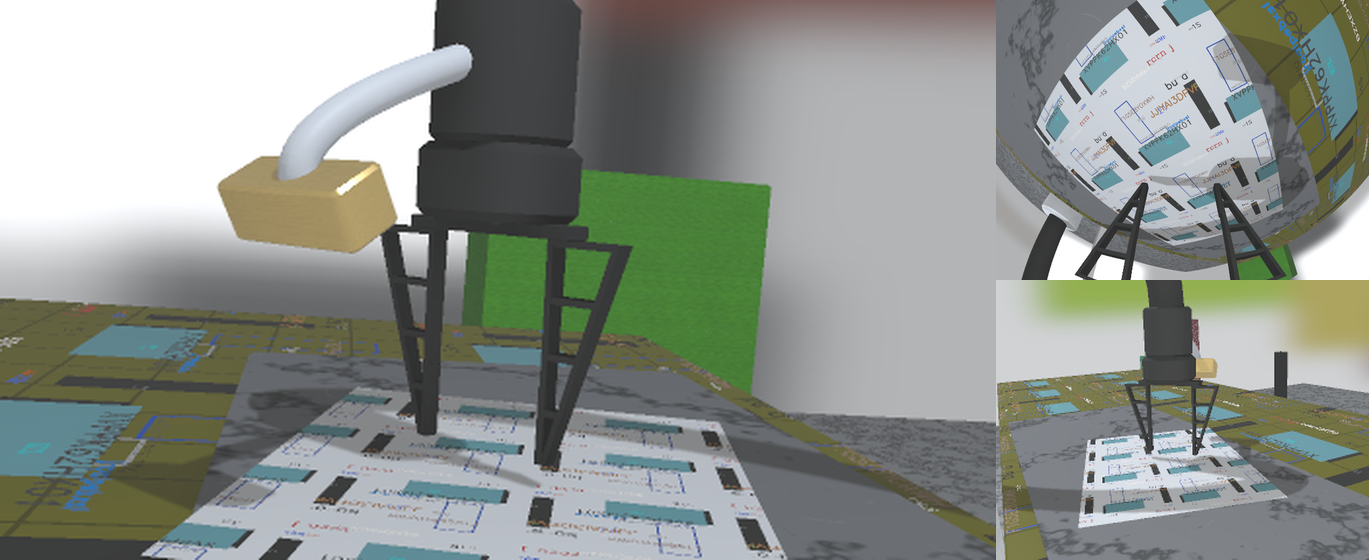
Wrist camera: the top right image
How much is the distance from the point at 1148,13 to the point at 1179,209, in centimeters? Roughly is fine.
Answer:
19 cm
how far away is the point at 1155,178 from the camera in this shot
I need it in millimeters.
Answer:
137 mm
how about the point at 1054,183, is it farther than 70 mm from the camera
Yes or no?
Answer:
yes
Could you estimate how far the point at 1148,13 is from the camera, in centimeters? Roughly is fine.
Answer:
7 cm
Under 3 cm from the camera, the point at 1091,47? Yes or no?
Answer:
no
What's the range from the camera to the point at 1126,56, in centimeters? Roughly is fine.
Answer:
8 cm
